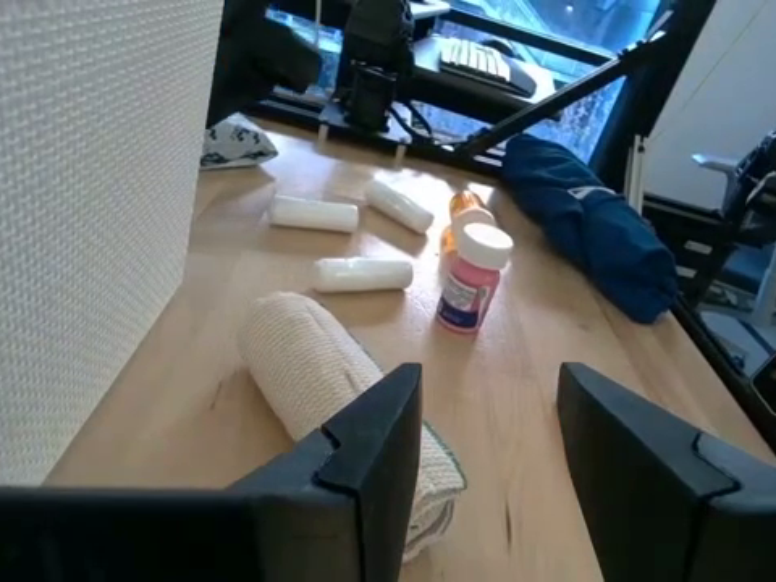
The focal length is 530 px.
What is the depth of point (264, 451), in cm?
27.6
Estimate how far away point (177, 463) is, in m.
0.256
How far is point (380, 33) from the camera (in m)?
0.652
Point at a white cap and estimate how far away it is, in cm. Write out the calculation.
Position in the image: (484, 243)
Endpoints: (460, 238), (508, 254)
Span in the image = sqrt((508 - 460)^2 + (254 - 238)^2) = 51 px
Actual span ≈ 3.6 cm
Depth = focal length * actual span / span in the image = 530 * 3.6 / 51 = 37.4 cm
